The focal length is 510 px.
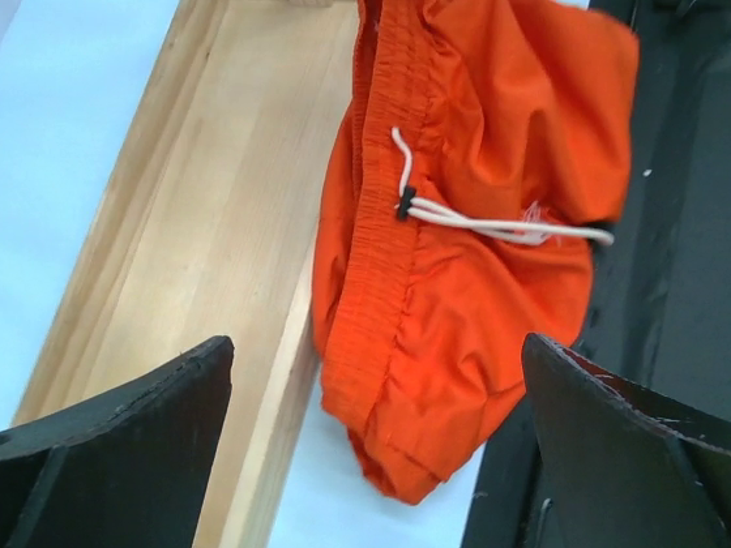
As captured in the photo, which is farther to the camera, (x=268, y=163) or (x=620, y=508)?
(x=268, y=163)

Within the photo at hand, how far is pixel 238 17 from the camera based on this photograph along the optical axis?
561 mm

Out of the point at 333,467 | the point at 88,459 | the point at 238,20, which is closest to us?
the point at 88,459

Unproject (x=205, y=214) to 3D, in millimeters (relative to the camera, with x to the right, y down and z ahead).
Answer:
(-154, -57, 500)

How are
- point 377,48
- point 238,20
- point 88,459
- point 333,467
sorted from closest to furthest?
1. point 88,459
2. point 377,48
3. point 333,467
4. point 238,20

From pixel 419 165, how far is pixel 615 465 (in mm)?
327

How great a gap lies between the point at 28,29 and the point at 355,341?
0.62 metres

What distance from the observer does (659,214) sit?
38.6 cm

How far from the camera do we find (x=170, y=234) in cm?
50.4

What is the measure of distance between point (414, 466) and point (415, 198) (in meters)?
0.18

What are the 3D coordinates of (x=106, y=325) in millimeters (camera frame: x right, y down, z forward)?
(-247, 49, 491)

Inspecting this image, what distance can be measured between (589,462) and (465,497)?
301 millimetres

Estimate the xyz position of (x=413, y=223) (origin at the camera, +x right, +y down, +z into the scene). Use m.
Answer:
(0.035, -0.037, 0.376)

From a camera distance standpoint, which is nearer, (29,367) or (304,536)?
(304,536)

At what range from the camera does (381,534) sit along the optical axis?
1.240ft

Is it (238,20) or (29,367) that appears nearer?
(29,367)

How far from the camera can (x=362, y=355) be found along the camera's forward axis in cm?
36.4

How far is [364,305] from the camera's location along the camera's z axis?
375 mm

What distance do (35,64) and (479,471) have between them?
683 mm

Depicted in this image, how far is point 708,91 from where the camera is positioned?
40.2 centimetres

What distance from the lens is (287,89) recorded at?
0.52 meters

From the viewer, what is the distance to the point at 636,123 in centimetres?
41.1

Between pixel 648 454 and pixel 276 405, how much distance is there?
12.72 inches
